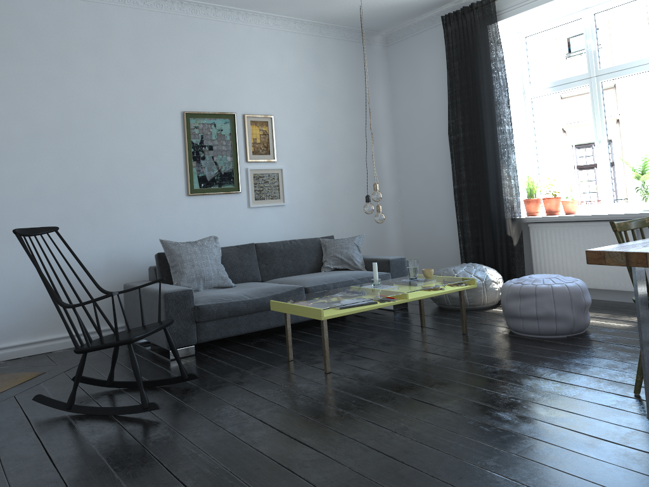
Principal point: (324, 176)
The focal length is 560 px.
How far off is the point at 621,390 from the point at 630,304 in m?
2.32

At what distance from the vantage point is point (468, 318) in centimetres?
462

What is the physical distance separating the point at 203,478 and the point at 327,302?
7.57 metres

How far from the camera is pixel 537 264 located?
17.7 feet

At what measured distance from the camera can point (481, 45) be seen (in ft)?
18.6

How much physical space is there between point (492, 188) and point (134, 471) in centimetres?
430

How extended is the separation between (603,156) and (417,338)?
272 centimetres

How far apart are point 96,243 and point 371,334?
2469 mm

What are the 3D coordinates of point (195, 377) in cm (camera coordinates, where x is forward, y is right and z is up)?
(333, -77, -120)

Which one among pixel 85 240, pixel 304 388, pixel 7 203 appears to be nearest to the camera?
pixel 304 388

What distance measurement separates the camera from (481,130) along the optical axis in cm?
572

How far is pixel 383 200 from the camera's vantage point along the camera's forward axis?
267 inches

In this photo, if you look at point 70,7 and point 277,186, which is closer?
point 70,7

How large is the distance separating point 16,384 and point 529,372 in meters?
3.19

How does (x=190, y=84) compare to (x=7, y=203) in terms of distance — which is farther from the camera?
(x=190, y=84)

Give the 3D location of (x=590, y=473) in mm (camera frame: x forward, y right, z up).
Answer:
(1942, 925, -1031)

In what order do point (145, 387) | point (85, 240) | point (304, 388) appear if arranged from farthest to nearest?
1. point (85, 240)
2. point (145, 387)
3. point (304, 388)

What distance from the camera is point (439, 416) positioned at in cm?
255

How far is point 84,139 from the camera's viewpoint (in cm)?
484

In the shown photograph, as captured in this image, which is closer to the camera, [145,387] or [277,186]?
[145,387]

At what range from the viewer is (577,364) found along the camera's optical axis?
10.4 feet

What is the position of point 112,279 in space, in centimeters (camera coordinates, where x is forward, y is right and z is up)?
(486, -185, -90)

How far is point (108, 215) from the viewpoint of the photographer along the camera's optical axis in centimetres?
489
